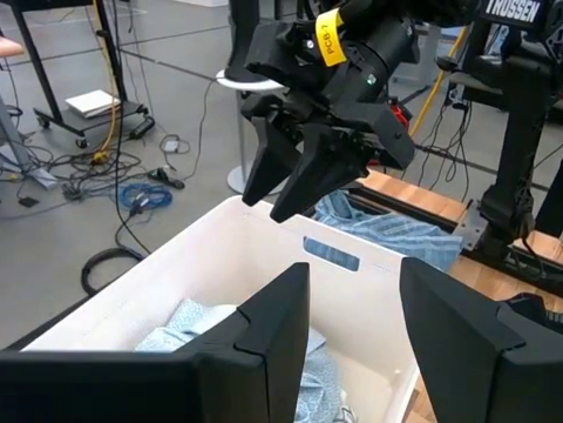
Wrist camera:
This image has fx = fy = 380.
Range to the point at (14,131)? 2.45 meters
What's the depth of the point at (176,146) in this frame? 2.86 meters
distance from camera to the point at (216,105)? 3.46 meters
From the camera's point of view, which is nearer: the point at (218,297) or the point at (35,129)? The point at (218,297)
